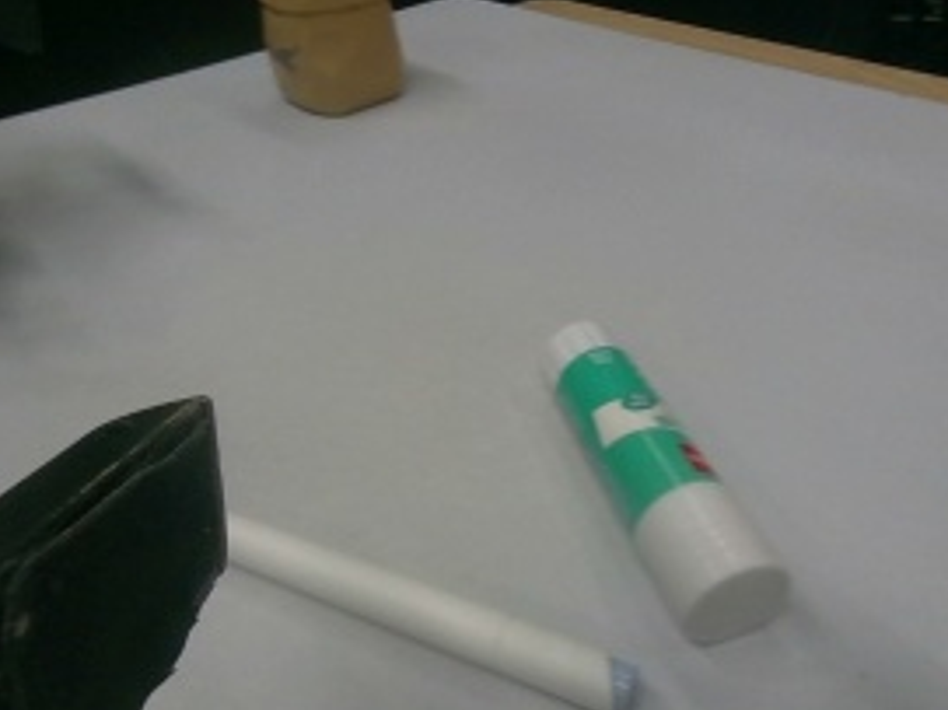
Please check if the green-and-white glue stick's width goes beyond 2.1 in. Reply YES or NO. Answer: NO
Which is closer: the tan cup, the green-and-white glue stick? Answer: the green-and-white glue stick
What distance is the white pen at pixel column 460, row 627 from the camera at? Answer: approx. 6.5 in
